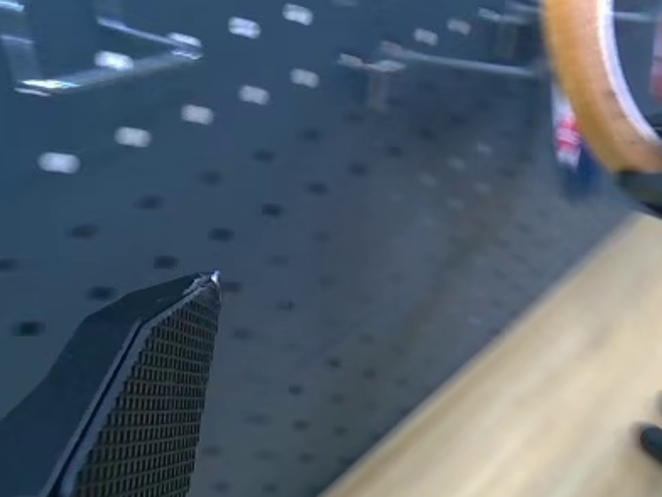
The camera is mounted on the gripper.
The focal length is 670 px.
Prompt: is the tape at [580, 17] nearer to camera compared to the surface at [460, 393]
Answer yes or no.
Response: Yes

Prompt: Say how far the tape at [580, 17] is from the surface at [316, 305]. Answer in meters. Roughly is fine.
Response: 0.16 m or so.

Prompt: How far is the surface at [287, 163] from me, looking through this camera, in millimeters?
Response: 246 mm.

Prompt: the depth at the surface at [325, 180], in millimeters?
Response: Roughly 264 mm.

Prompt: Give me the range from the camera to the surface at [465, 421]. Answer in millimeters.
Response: Around 391 mm.

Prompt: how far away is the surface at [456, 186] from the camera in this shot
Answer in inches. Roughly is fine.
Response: Somewhere near 13 in.

